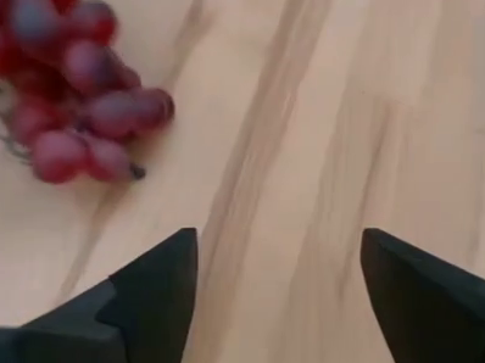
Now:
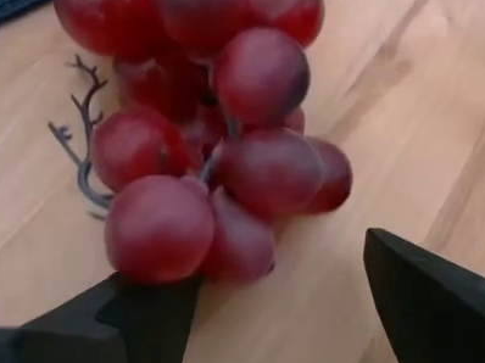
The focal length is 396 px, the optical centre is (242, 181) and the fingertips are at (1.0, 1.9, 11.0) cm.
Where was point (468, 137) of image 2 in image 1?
[257, 62]
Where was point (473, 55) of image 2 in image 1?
[253, 2]
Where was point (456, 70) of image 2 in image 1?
[243, 16]
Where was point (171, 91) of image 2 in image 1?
[45, 86]
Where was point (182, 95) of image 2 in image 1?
[52, 86]
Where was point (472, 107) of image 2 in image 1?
[257, 40]
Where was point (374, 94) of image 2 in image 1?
[190, 44]
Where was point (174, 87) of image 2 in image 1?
[46, 80]
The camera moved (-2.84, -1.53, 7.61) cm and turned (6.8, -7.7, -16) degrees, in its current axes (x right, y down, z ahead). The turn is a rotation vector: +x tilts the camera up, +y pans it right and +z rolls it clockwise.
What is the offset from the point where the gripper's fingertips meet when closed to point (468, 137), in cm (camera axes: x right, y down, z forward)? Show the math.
Same point in image 1: (257, 62)
Lens distortion: small
With the camera's turn undone = (257, 62) rotated by (-6.8, 7.7, 16) degrees = (335, 125)
Parallax in x = 335 - 468 = -133 px
Pixels from centre = 335 - 242 = 93 px
Depth = (focal length * move right - pixels from centre * move ahead) / parallax = (396 * (-2.84) - 93 * 7.61) / (-133) = (-1124.64 - 707.73) / (-133) = -1832.37 / (-133) = 13.8 cm
Right of the camera = (x - centre x) * depth / focal length = (468 - 242) * 13.8 / 396 = 7.9 cm
Down from the camera = (y - centre y) * depth / focal length = (137 - 181) * 13.8 / 396 = -1.5 cm
From the fingertips = (right, down, depth) - fingertips = (7.9, -1.5, 13.8) - (1.0, 1.9, 11.0) = (6.9, -3.4, 2.8) cm
If I closed now, would that point be between the fingertips? no
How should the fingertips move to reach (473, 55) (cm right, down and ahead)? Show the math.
Same point in image 1: (253, 2)
Lens distortion: small
With the camera's turn undone = (253, 2) rotated by (-6.8, 7.7, 16) degrees = (346, 69)
Parallax in x = 346 - 473 = -127 px
Pixels from centre = 346 - 242 = 104 px
Depth = (focal length * move right - pixels from centre * move ahead) / parallax = (396 * (-2.84) - 104 * 7.61) / (-127) = (-1124.64 - 791.44) / (-127) = -1916.08 / (-127) = 15.1 cm
Right of the camera ~ 9.0 cm
Down from the camera ~ -4.8 cm
From the fingertips = (right, down, depth) - fingertips = (9.0, -4.8, 15.1) - (1.0, 1.9, 11.0) = (8.0, -6.7, 4.1) cm
If I closed now, would that point be between the fingertips? no
